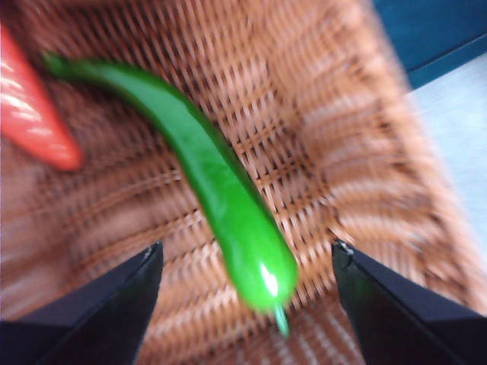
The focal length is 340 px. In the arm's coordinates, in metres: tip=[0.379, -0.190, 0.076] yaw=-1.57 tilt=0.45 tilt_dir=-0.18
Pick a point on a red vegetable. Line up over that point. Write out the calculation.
Red vegetable: at (30, 114)
Spot straight below the gripper: (245, 247)
Offset right in the picture: about -0.097 m
Offset up in the picture: about 0.062 m
Picture right, in the arm's axes = (cos(yaw), sin(yaw)) = (cos(-1.57), sin(-1.57)) = (0.001, -1.000)
Picture up, in the arm's axes = (-sin(yaw), cos(yaw)) = (1.000, 0.001)
Move = offset right * picture right + offset up * picture up = -0.097 * (0.001, -1.000) + 0.062 * (1.000, 0.001) = (0.062, 0.097) m
Goal = tip + move = (0.379, -0.190) + (0.062, 0.097) = (0.441, -0.093) m
Distance to move = sqrt(0.062^2 + 0.097^2) = 0.115 m
Lined up before the move (within 0.02 m)? 0.115 >= 0.02, so no
